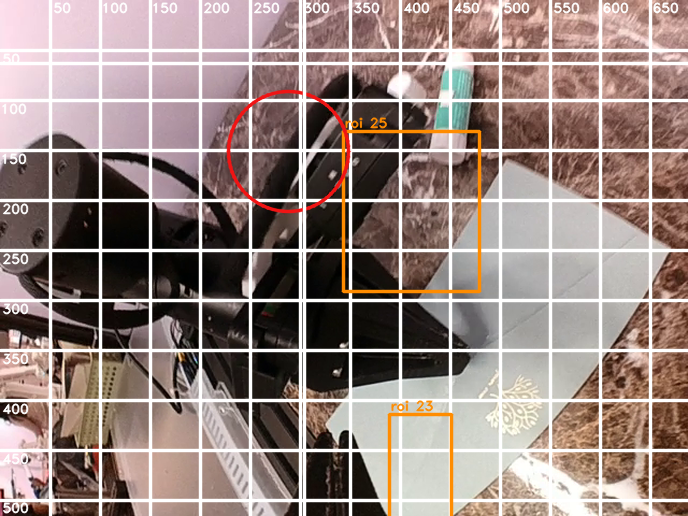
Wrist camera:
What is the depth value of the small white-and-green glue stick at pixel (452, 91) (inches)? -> About 8.6 in.
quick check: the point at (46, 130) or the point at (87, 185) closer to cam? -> The point at (87, 185).
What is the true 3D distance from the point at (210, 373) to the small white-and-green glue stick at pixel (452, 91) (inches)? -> About 14.6 in.
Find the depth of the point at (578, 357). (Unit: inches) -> About 5.8 in.
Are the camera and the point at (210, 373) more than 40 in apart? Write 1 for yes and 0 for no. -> 0
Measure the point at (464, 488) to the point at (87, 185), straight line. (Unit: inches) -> About 8.9 in.
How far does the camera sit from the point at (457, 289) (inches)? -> About 8.2 in.
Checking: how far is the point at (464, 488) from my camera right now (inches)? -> About 6.6 in.
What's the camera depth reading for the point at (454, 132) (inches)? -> About 8.4 in.
